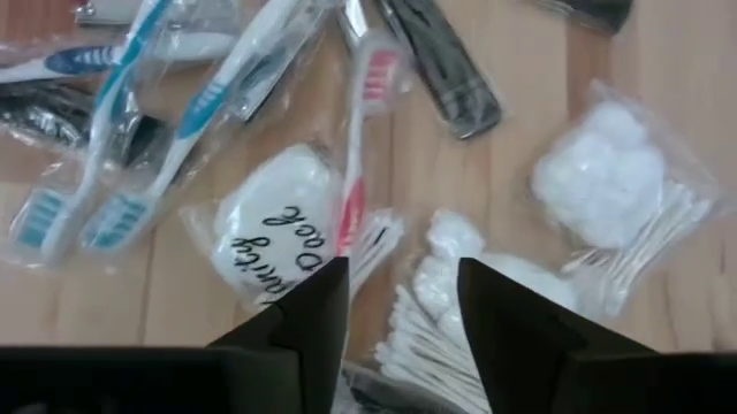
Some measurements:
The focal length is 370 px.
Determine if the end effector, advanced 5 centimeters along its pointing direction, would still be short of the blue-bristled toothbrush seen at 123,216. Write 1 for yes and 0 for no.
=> 1
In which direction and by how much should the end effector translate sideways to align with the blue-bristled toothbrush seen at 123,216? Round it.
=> 13 centimeters left.
